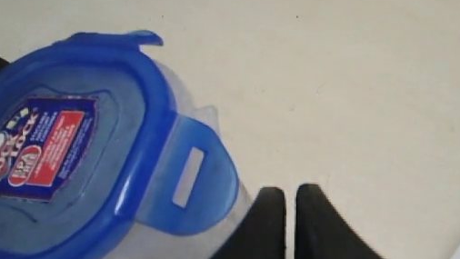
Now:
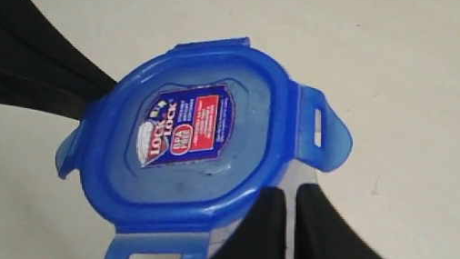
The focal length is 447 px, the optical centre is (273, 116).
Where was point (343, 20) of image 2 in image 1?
[280, 12]
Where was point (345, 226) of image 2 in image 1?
on the gripper
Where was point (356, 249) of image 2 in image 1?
on the gripper
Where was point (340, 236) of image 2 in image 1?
on the gripper
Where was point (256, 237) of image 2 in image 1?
on the gripper
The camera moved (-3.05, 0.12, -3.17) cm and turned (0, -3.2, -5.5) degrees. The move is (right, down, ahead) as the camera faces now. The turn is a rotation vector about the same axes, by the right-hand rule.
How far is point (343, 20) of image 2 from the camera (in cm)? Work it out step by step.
Same point in image 1: (280, 12)
Lens distortion: small
Without the rotation = (280, 12) rotated by (0, 3.2, 5.5) degrees = (315, 14)
Parallax in x = 315 - 343 = -28 px
Pixels from centre = 315 - 273 = 42 px
Depth = (focal length × move right - pixels from centre × move ahead) / parallax = (447 × (-3.05) - 42 × (-3.17)) / (-28) = (-1363.35 - (-133.14)) / (-28) = -1230.21 / (-28) = 43.9 cm
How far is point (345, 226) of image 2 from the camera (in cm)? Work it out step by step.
Same point in image 1: it moves with the camera, so can't triangulate
Depth by eye ≈ 9.2 cm
